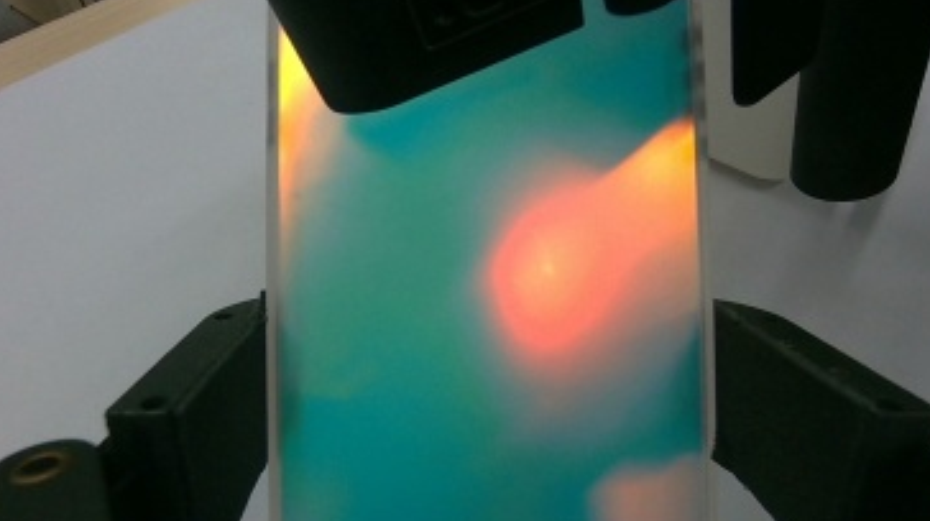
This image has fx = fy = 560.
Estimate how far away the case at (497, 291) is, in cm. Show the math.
True size ≈ 6.2 cm
Edge pixels: (274, 294), (704, 290)
Size in pixels = √((704 - 274)² + (294 - 290)²) = 430 px
Distance = focal length · true size / size in pixels = 560 · 6.2 / 430 = 8.1 cm
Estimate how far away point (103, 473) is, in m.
0.062
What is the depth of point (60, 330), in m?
0.218
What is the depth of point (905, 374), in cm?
20.8
